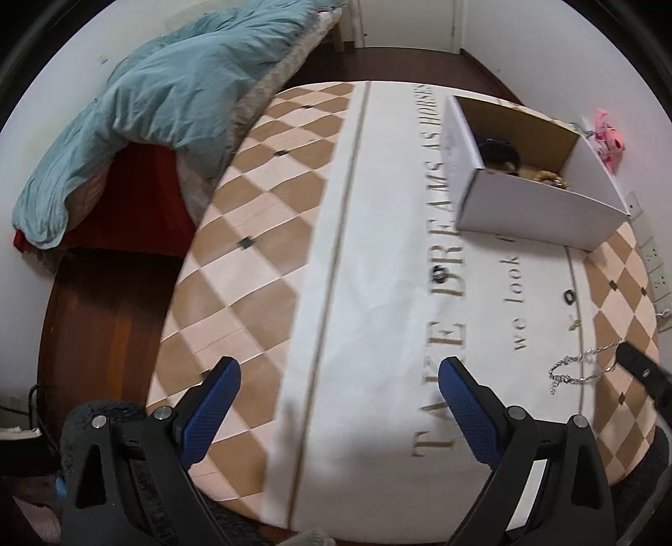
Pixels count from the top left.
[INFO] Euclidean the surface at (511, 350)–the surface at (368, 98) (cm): 36.1
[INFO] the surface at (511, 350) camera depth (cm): 15.6
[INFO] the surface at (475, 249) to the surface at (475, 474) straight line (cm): 17.6
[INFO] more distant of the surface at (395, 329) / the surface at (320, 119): surface at (320, 119)
